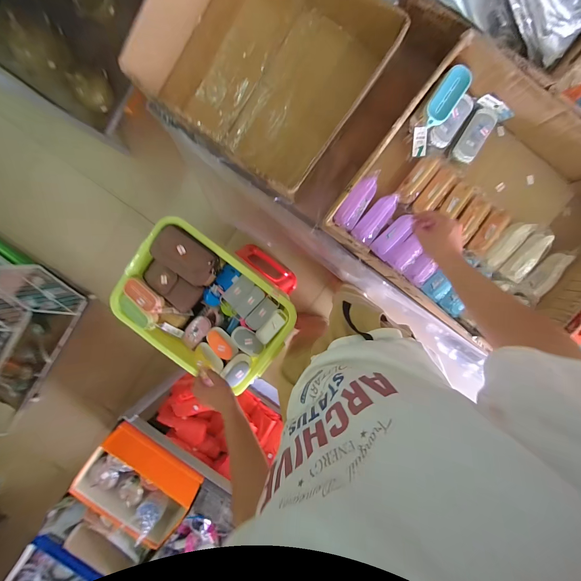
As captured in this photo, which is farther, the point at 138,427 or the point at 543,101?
the point at 138,427

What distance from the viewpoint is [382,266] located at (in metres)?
0.701

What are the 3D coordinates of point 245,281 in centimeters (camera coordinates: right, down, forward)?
(-14.0, -2.8, 79.5)

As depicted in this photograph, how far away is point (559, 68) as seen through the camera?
540 mm

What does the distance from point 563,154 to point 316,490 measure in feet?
2.957

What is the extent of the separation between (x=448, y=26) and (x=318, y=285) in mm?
1113

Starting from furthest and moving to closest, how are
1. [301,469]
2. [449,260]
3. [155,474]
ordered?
[155,474], [449,260], [301,469]

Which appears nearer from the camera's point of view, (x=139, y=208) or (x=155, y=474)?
(x=155, y=474)

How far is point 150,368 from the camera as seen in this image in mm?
1949

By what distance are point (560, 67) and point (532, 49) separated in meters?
0.072

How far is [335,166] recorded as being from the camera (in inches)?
27.34

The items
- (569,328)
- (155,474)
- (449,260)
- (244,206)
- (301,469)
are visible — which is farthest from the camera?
(244,206)

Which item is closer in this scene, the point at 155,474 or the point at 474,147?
the point at 474,147

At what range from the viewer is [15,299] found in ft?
4.323

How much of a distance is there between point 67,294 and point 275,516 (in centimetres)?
185.4

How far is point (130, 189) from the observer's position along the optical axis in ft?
5.613

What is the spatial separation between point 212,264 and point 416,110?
65.7cm

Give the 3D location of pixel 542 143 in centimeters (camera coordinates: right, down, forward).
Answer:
(62.8, -36.7, 64.2)

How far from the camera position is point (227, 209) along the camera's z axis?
4.188 ft

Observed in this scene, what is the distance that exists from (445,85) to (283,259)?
3.369 feet

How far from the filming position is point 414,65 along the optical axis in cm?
60.4

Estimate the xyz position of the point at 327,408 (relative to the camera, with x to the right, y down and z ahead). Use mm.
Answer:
(57, 179, 390)

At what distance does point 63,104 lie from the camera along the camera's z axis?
1.187 m
